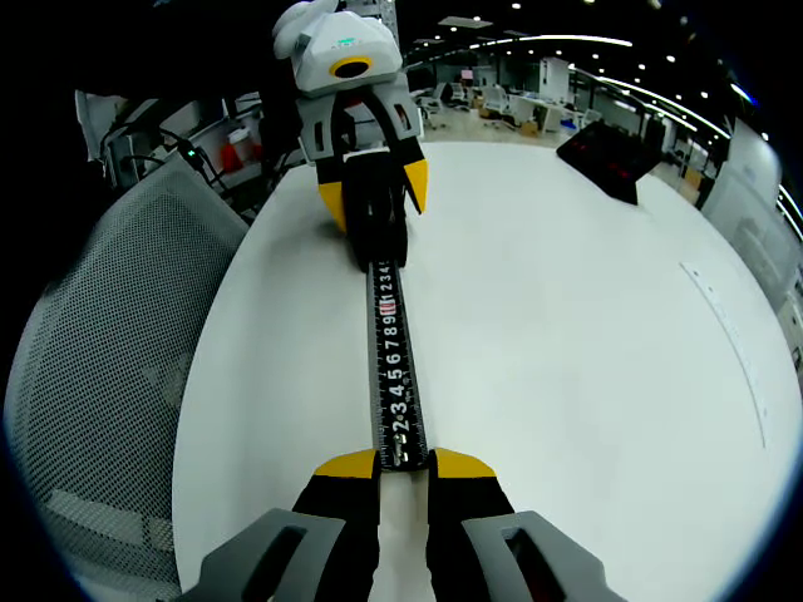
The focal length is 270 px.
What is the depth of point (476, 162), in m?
0.400
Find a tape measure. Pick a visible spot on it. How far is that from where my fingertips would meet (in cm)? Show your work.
Where the fingertips would meet: at (413, 439), depth: about 12.5 cm
Tape measure: at (399, 435), depth: about 12.2 cm
Forward = object depth - fingertip depth = 12.2 - 12.5 = -0.3 cm
Right of the fingertips: about -0.7 cm
Down from the fingertips: about -0.4 cm
Straight-line distance = sqrt(forward^2 + right^2 + down^2) = sqrt((-0.3)^2 + (-0.7)^2 + (-0.4)^2) = 0.9 cm
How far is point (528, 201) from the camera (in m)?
0.291
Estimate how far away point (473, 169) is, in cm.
37.4
